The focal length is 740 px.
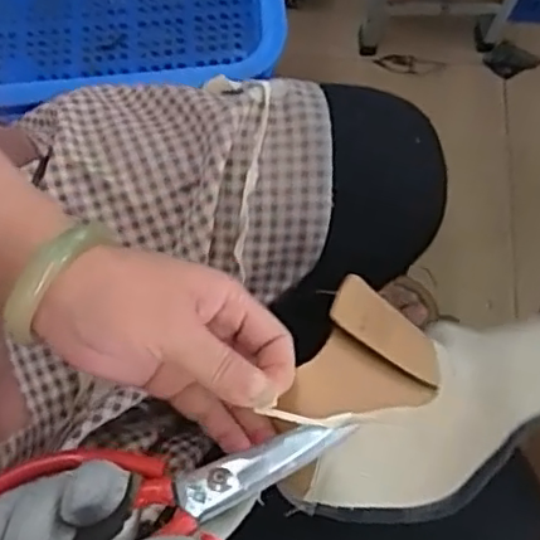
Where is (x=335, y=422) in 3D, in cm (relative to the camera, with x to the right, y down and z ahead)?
(3.1, 7.2, 35.1)

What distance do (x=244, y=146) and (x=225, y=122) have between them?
20 mm

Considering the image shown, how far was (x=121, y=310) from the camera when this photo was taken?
318 mm

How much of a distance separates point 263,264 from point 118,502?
0.595 ft

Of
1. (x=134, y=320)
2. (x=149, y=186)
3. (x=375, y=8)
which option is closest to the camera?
(x=134, y=320)

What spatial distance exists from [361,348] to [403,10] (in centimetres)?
85.9

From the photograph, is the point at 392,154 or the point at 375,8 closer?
the point at 392,154

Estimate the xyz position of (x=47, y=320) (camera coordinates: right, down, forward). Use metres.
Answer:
(-0.099, 0.022, 0.324)

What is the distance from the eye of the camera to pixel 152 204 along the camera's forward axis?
429mm

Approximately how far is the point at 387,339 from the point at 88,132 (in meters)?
0.221

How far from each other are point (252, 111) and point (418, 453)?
0.706 feet

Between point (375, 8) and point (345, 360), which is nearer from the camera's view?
point (345, 360)

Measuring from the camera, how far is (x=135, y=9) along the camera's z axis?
0.904m

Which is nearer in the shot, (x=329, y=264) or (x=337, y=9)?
(x=329, y=264)

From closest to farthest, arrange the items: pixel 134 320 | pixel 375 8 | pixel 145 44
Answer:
pixel 134 320
pixel 145 44
pixel 375 8

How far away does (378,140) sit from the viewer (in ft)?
1.559

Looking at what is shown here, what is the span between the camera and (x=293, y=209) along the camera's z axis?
1.431 ft

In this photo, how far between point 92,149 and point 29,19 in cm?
52.5

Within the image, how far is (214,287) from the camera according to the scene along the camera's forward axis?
34.3cm

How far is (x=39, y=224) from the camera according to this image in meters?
0.324

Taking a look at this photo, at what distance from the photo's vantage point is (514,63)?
1200mm

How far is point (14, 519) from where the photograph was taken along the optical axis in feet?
0.967

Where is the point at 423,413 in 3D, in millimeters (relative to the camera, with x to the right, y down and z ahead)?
(76, 71, 373)
